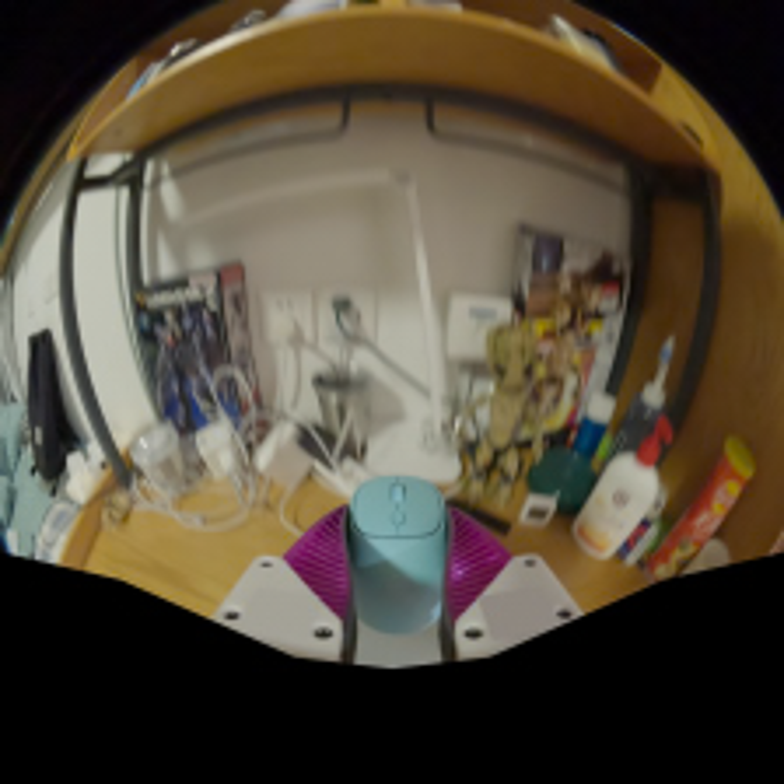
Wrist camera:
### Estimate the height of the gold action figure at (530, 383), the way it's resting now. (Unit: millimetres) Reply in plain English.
The gold action figure at (530, 383) rises 265 mm from the table.

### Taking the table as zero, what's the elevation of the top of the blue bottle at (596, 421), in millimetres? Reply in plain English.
Measured up from the table, the highest point of the blue bottle at (596, 421) is at 135 mm.

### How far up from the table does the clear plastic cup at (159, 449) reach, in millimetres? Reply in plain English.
The clear plastic cup at (159, 449) rises 89 mm from the table.

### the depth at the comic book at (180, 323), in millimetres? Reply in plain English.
The range from the camera to the comic book at (180, 323) is 370 mm.

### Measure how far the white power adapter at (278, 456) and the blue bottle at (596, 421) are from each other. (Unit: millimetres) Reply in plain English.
Measured point to point, the white power adapter at (278, 456) and the blue bottle at (596, 421) are 476 mm apart.

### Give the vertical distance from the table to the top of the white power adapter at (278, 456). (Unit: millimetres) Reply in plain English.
The top of the white power adapter at (278, 456) is 98 mm above the table.

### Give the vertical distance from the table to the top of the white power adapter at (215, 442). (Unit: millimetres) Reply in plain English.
Measured up from the table, the highest point of the white power adapter at (215, 442) is at 62 mm.

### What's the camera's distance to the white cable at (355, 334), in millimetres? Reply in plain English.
The camera depth at the white cable at (355, 334) is 463 mm.

